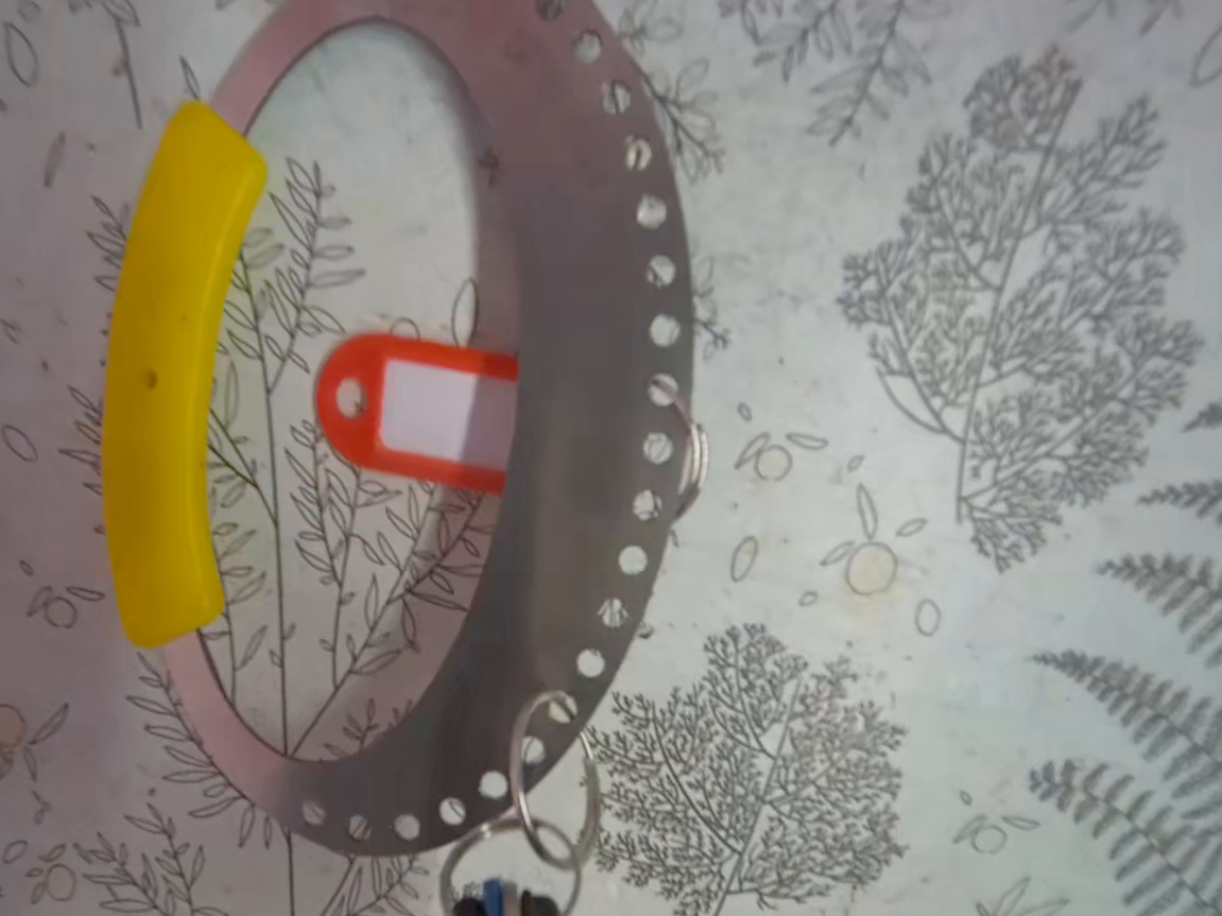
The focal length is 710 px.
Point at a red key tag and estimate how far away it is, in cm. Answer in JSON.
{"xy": [414, 403], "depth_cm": 12.5}
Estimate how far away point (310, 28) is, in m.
0.114
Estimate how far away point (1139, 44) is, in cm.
10.9
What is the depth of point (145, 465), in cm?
11.7
